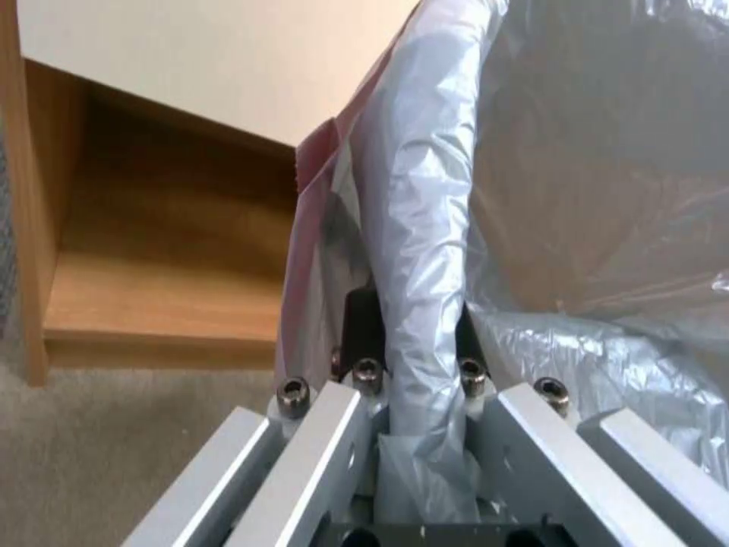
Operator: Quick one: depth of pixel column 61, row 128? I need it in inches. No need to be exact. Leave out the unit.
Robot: 13
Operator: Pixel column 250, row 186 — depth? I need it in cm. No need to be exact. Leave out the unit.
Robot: 57
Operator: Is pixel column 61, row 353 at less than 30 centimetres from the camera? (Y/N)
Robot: N
